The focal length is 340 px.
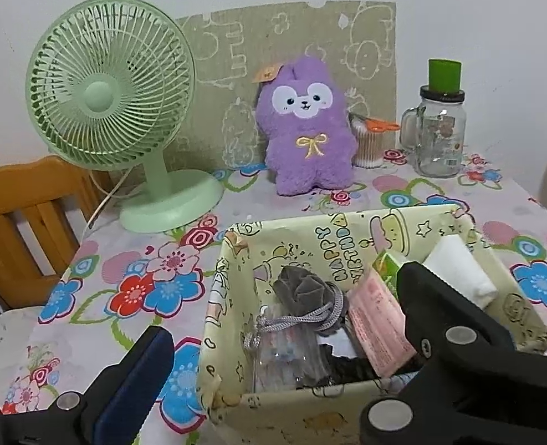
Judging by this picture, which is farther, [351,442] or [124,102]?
[124,102]

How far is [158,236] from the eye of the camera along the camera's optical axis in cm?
45.6

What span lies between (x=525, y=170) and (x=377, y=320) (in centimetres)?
71.4

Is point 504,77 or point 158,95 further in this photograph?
point 504,77

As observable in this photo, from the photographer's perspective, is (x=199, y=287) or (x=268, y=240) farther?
(x=199, y=287)

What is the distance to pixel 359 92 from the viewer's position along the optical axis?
0.564 meters

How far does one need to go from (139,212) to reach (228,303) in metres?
0.329

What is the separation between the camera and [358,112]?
22.94 inches

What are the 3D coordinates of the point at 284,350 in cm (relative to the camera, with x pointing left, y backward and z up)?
(-0.6, -20.9, -8.2)

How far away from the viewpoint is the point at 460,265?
0.697 feet

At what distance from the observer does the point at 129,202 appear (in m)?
0.518

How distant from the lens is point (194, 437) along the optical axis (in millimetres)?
215

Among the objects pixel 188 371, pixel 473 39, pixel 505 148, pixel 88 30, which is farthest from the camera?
pixel 505 148

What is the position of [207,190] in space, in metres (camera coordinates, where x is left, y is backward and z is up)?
(0.101, -0.516, 0.050)

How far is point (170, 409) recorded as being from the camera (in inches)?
9.29

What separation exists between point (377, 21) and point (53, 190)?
26.57 inches

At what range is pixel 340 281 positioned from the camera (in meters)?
0.286

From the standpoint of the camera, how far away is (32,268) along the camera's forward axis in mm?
693

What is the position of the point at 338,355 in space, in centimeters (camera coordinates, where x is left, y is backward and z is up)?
(-5.0, -25.2, -10.5)

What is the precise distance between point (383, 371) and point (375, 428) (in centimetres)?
17.4

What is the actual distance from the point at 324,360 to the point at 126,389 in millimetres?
157

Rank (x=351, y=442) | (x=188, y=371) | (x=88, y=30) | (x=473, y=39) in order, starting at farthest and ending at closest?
1. (x=473, y=39)
2. (x=88, y=30)
3. (x=188, y=371)
4. (x=351, y=442)

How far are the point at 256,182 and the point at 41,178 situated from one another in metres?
0.434
